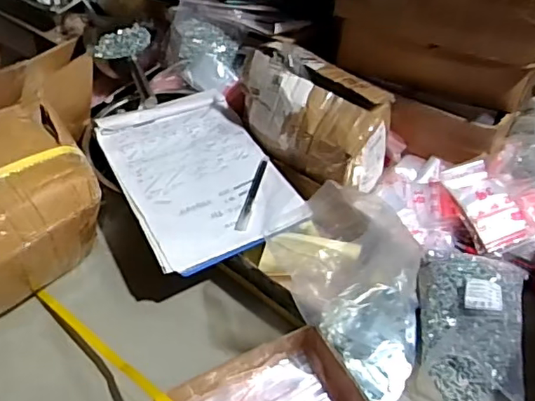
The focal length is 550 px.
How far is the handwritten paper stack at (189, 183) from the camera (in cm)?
79.9
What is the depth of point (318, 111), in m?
0.762
